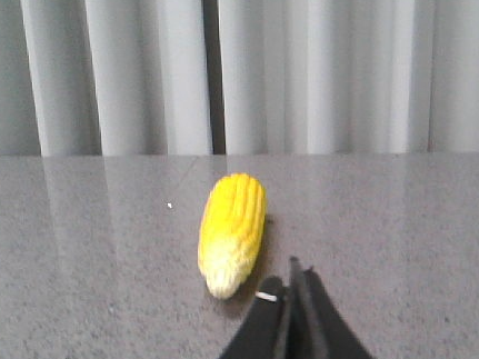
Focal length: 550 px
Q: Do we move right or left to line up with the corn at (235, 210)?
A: Left
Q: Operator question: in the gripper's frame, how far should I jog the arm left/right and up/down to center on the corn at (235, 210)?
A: Left 4.2 centimeters / down 10.9 centimeters
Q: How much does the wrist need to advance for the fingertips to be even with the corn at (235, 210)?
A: About 28.7 centimeters
